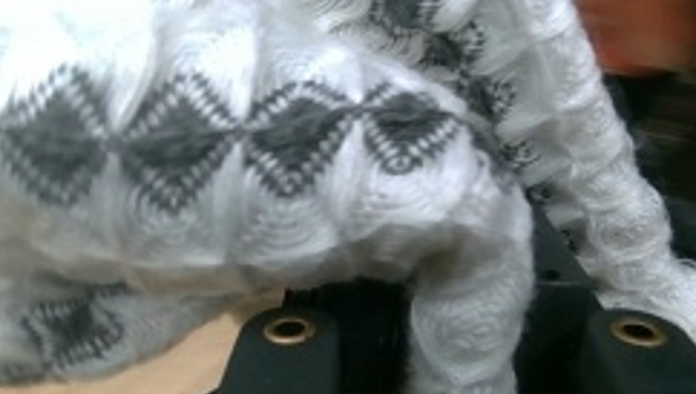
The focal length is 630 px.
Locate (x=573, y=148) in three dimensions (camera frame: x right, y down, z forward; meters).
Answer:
(0.029, -0.006, 0.080)

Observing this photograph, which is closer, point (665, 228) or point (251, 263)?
point (251, 263)

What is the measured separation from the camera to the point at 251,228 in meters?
0.06

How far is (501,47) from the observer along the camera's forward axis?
74 millimetres

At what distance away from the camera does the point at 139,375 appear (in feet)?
0.51

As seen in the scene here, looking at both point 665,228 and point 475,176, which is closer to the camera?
point 475,176

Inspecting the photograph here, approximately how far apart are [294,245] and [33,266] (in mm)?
29

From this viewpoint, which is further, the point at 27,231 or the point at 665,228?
the point at 665,228

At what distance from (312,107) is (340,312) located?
29 mm

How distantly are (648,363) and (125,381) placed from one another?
0.13 metres

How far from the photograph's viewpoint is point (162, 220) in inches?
2.42

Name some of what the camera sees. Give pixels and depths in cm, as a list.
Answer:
- white cloth [231, 125]: 6.0 cm

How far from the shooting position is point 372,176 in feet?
0.20

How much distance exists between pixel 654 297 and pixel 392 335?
4.0 cm

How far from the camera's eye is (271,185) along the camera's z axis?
0.200 ft

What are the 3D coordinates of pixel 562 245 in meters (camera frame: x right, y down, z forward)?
(0.028, 0.006, 0.080)

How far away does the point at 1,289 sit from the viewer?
70 mm

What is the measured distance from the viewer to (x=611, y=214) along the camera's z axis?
3.31 inches
